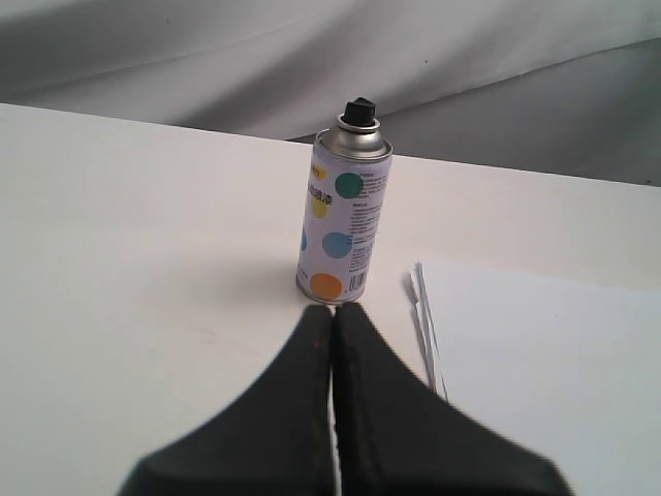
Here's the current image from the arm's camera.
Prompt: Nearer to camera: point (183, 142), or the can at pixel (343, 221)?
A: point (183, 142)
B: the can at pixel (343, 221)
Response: B

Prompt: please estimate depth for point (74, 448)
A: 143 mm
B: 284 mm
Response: B

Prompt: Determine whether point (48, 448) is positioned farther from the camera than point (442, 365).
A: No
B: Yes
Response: A

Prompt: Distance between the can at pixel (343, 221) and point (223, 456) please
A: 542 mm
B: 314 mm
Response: B

